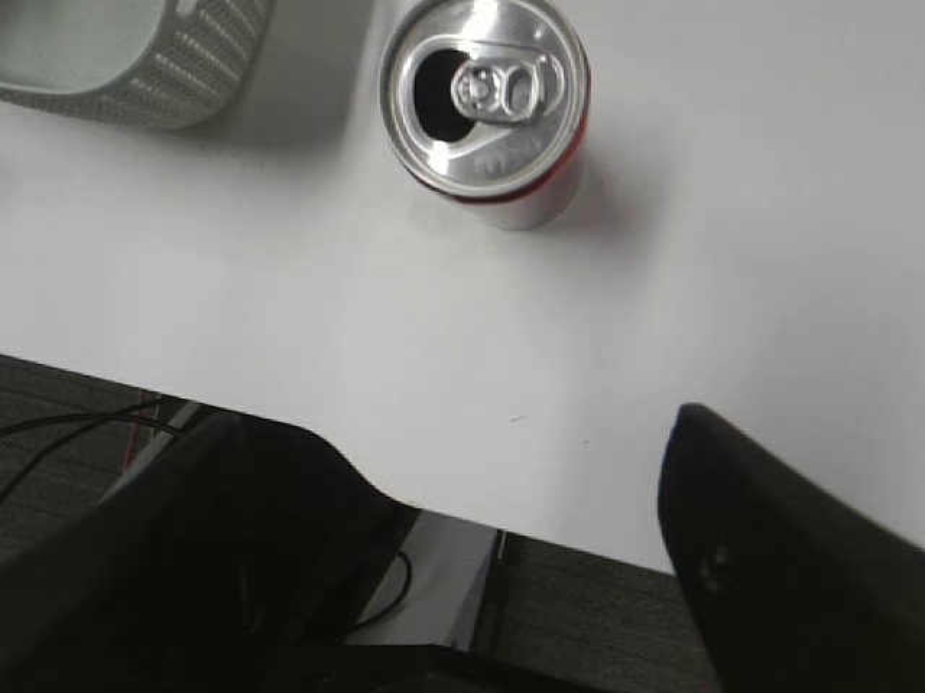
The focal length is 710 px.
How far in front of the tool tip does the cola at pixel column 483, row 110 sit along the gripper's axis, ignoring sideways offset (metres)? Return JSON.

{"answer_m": 0.091}

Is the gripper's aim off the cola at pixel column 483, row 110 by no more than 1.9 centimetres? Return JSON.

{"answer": false}

